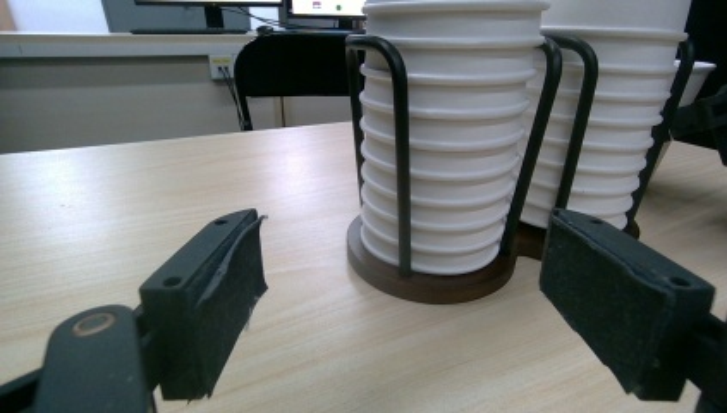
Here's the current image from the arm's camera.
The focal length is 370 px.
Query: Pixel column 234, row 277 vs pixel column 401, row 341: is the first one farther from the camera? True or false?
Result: false
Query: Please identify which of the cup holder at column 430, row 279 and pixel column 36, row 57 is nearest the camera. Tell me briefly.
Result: Going with the cup holder at column 430, row 279.
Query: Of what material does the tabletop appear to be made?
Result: Light wood or wood laminate
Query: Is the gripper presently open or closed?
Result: The gripper is open.
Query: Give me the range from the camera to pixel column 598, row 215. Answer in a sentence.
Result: The camera is 22.4 cm from pixel column 598, row 215.
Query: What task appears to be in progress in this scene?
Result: Reaching toward stacked cups
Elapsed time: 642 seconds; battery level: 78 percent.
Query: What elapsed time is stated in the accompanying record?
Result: The stated elapsed time is 642 seconds.
